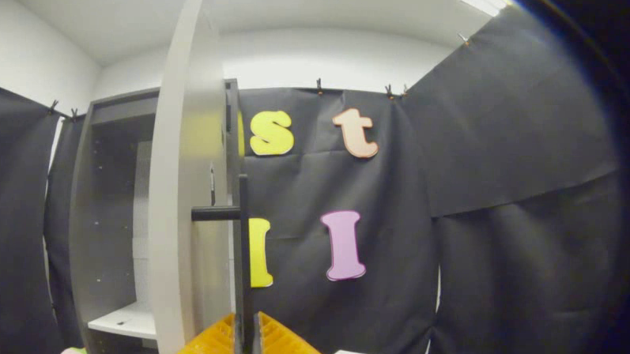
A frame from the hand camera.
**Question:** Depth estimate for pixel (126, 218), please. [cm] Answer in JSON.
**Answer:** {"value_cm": 56.1}

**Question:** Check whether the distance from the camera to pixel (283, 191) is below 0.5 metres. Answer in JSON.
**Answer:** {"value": false}

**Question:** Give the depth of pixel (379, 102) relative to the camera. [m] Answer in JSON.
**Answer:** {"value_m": 1.249}

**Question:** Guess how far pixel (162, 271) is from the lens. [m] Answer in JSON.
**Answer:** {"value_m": 0.091}

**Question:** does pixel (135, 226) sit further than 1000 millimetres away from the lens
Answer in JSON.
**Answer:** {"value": false}

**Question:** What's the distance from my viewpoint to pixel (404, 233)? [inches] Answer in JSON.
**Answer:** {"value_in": 39.4}

